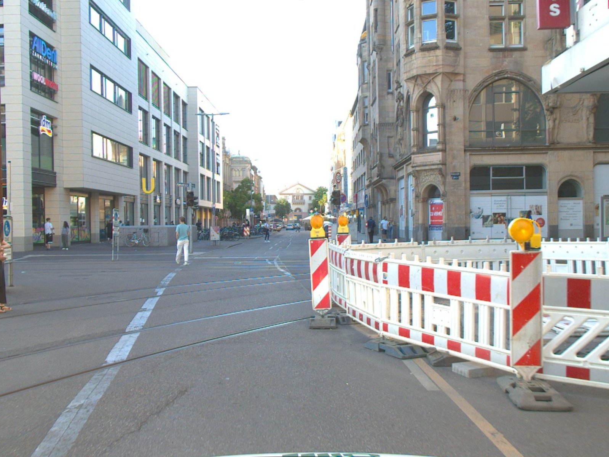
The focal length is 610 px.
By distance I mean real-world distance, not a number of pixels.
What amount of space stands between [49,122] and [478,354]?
123ft

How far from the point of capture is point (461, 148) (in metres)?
34.7

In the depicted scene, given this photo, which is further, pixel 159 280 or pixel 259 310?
pixel 159 280

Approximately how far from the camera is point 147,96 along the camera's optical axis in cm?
6296

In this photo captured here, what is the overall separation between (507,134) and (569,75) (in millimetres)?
23752

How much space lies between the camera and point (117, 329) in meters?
8.85

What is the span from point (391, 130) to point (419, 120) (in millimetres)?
10252

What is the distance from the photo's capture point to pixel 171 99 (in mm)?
73046

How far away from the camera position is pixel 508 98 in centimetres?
3516

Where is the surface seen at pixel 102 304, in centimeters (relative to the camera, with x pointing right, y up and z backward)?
(-379, -137, -1153)

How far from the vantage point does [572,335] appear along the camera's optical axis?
787cm

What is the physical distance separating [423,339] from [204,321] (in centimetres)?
375

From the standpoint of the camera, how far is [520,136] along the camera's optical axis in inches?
1382

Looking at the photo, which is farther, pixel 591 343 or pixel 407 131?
pixel 407 131

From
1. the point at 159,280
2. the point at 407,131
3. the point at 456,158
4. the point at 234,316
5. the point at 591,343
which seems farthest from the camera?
the point at 407,131

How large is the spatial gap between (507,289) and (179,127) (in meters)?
74.8

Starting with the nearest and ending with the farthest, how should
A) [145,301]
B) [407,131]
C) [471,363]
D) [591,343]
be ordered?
[471,363]
[591,343]
[145,301]
[407,131]

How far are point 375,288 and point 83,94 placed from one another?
3724cm

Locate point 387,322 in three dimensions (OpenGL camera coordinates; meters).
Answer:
(1.00, -1.07, -7.41)

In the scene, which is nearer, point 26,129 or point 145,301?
point 145,301

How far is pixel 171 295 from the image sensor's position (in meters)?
12.9

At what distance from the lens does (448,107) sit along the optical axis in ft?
114

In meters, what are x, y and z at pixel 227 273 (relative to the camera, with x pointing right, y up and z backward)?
(-2.24, -1.24, -17.93)
